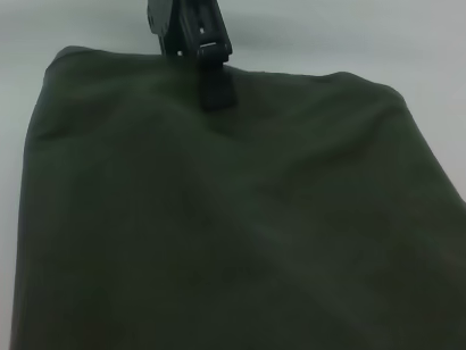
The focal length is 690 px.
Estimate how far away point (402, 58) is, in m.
0.574
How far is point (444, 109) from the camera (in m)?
0.500
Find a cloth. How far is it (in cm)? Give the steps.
Position in the image: (293, 223)
Edge pixels: (21, 204), (464, 204)
Span in pixels = 464 - 21 = 443 px
True span ≈ 23.7 cm
Distance = focal length × true span / span in pixels = 690 × 23.7 / 443 = 36.9 cm
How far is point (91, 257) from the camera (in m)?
0.307
